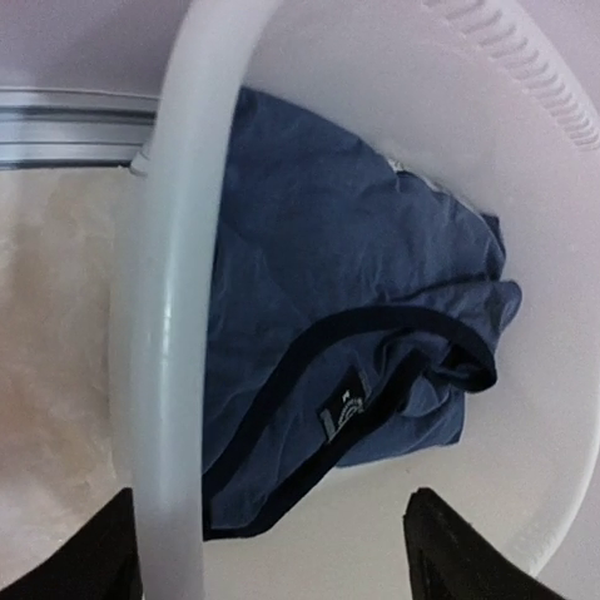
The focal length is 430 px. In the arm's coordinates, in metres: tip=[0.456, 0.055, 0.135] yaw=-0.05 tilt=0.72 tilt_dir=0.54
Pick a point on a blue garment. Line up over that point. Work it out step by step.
Blue garment: pixel (341, 288)
Spot straight below the gripper: (120, 389)
Offset right in the image ≈ 0.122 m
Offset up in the image ≈ 0.048 m
Image right, in the arm's axes = (cos(yaw), sin(yaw)) = (cos(-0.05), sin(-0.05)) = (0.999, -0.050)
Image up, in the arm's axes = (-sin(yaw), cos(yaw)) = (0.050, 0.999)
Move = offset right * image right + offset up * image up = 0.122 * (0.999, -0.050) + 0.048 * (0.050, 0.999) = (0.124, 0.042) m
Target = tip + move = (0.456, 0.055) + (0.124, 0.042) = (0.580, 0.097) m
Distance to move = sqrt(0.124^2 + 0.042^2) = 0.131 m
Lined up already (within 0.02 m)? 0.131 >= 0.02, so no
